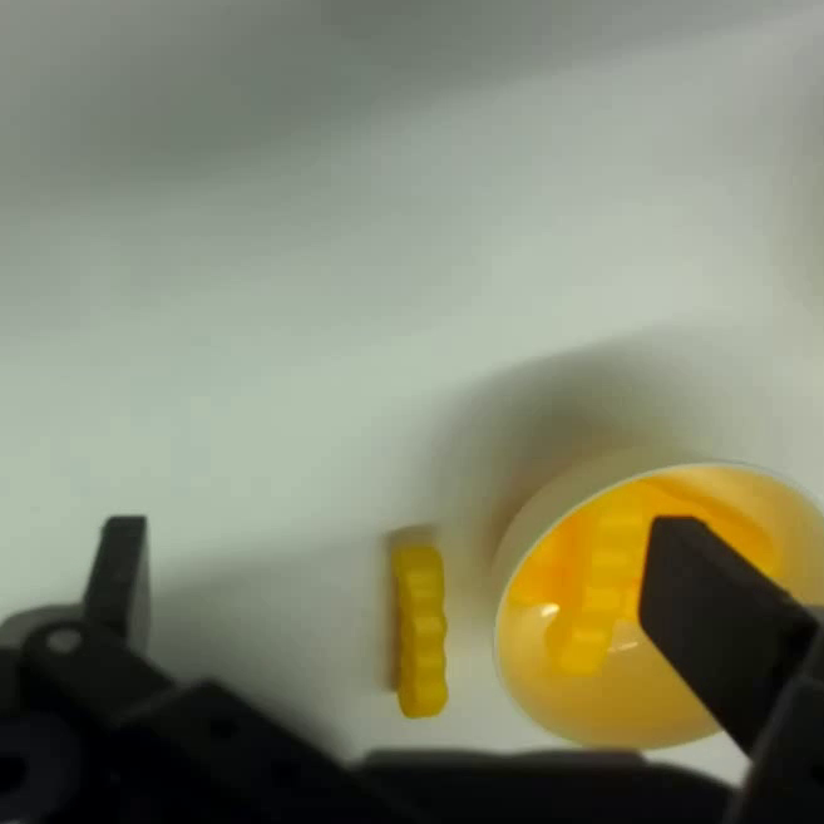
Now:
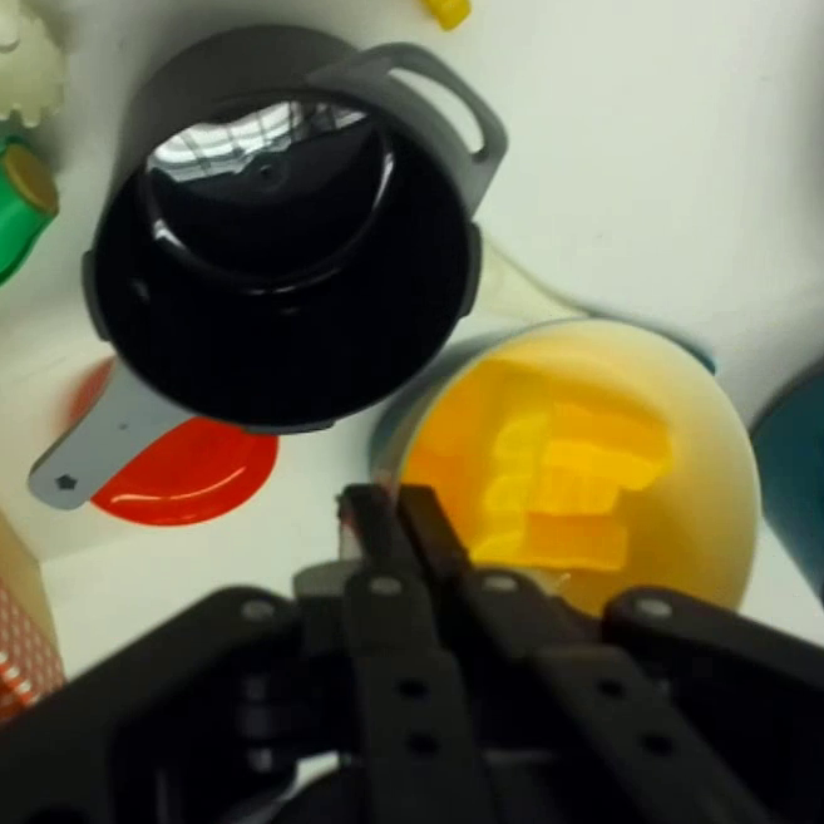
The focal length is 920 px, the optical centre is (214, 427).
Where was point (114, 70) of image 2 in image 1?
hidden
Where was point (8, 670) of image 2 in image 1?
out of view
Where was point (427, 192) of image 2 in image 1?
out of view
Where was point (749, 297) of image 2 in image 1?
out of view
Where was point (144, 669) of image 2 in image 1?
on the gripper
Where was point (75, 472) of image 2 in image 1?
out of view
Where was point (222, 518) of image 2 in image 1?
out of view
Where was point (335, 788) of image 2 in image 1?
on the gripper
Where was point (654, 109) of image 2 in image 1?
hidden
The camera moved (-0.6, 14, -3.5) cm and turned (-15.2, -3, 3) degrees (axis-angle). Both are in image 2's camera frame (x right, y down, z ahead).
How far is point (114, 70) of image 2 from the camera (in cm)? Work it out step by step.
Match in image 1: hidden, so can't triangulate
Estimated depth ≈ 31.8 cm
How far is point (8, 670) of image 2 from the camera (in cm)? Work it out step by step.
Match in image 1: out of view, so can't triangulate
Estimated depth ≈ 37.1 cm
